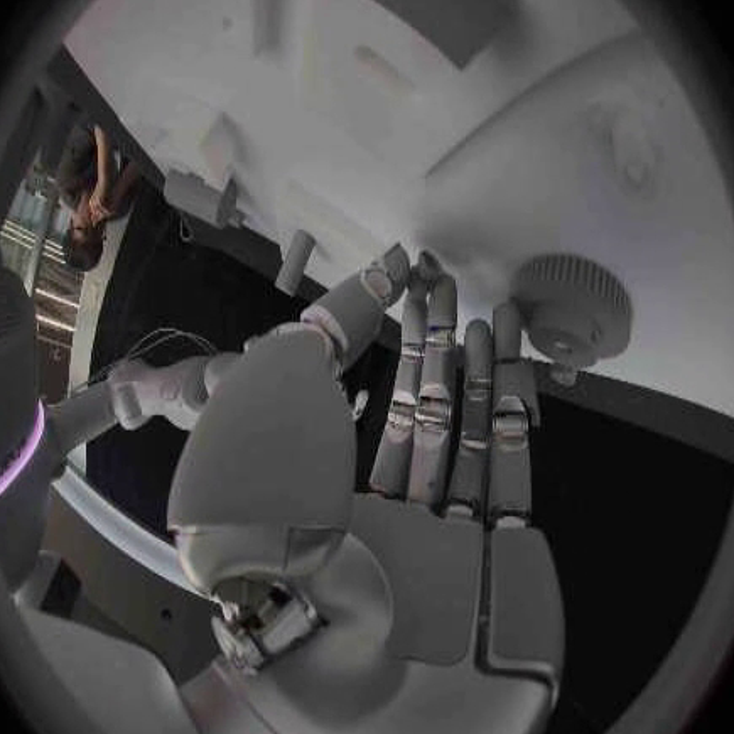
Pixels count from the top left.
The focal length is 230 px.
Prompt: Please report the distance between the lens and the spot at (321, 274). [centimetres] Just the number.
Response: 23.7

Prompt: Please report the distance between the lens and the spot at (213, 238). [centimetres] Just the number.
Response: 41.5

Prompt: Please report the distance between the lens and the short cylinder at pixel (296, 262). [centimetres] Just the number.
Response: 15.0

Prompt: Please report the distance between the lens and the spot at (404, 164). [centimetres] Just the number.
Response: 6.9

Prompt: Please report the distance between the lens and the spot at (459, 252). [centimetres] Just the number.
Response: 11.2

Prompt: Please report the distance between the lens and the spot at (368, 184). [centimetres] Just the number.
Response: 9.9

